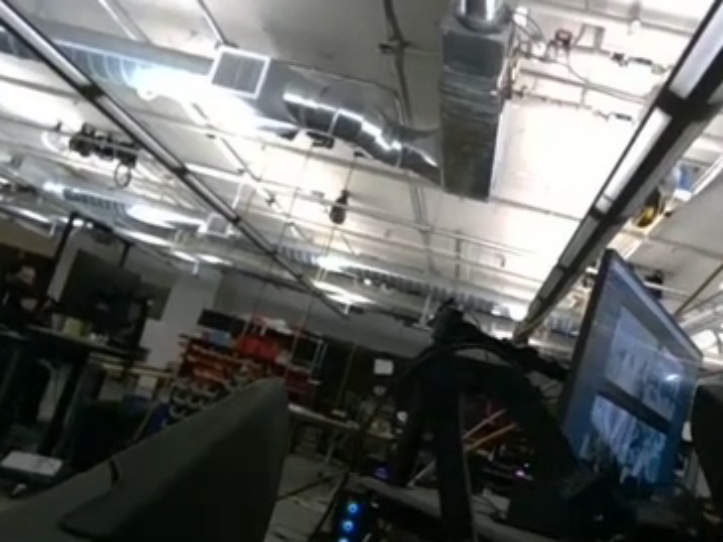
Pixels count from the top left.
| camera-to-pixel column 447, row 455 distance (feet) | 2.4 |
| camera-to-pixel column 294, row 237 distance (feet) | 15.9 |
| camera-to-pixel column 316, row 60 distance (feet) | 10.5 |
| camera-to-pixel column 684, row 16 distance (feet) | 7.1 |
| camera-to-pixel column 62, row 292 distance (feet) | 11.4 |
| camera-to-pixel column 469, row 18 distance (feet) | 7.5 |
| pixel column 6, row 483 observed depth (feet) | 10.1 |
